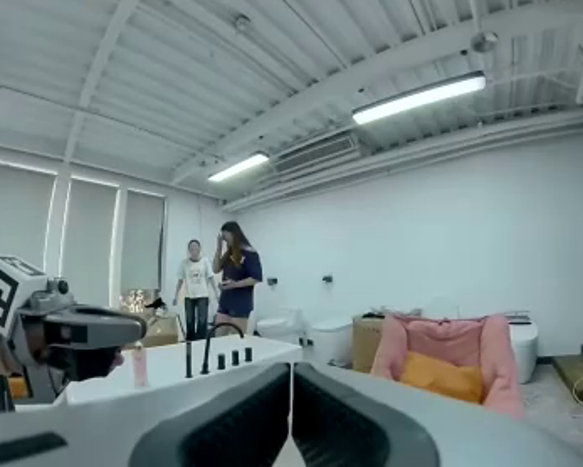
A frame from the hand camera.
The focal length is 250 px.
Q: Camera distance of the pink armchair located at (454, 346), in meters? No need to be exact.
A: The depth is 1.05 m.
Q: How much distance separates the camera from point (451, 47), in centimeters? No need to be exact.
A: I'd estimate 148 cm.
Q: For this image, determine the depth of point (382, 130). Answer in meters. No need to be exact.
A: Its depth is about 2.99 m.
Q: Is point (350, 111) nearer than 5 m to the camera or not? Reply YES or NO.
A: YES
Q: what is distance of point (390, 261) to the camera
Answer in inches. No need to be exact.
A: Maybe 126 in.
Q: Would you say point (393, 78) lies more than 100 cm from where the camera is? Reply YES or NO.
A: YES
